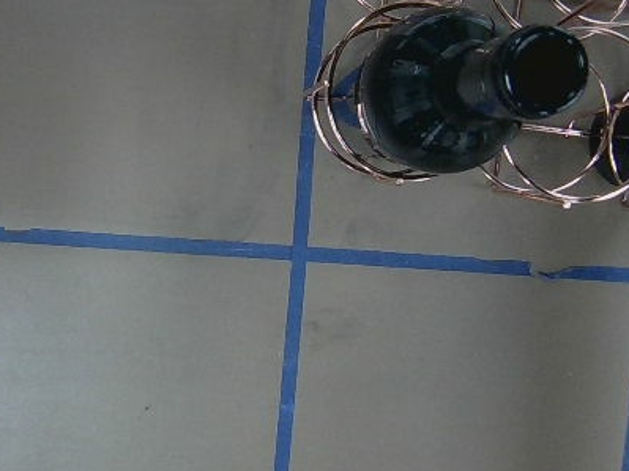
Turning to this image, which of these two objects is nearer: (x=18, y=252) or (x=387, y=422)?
(x=18, y=252)

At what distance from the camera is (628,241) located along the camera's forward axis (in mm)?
497

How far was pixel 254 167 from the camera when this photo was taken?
0.466 meters

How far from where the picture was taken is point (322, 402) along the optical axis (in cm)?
48.8

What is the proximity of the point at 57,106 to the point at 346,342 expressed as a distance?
0.240 metres

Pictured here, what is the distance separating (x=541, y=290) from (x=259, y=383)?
19.7cm

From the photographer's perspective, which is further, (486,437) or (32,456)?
(486,437)

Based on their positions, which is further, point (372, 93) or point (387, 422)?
point (387, 422)

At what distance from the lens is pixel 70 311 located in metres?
0.464

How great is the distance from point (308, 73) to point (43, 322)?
0.234 metres

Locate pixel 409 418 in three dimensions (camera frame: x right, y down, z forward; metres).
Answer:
(0.063, 0.122, 0.495)

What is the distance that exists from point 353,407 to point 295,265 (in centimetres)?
10.3

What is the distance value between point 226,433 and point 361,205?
0.176 m

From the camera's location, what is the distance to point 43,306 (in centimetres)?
46.2

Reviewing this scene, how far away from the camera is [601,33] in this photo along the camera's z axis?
47.4cm

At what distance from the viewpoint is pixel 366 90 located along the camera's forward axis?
31.5 cm

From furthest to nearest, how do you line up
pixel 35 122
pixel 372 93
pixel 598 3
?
pixel 598 3, pixel 35 122, pixel 372 93

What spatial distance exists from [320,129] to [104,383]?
21.6 cm

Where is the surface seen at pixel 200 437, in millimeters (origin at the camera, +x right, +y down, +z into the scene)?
(-75, 134, 482)

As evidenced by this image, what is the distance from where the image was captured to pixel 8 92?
0.445 meters

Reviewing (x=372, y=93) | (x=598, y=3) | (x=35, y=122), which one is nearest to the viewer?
(x=372, y=93)

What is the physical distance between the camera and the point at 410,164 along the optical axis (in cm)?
32.0

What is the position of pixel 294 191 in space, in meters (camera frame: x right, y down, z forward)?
(-0.013, -0.029, 0.471)
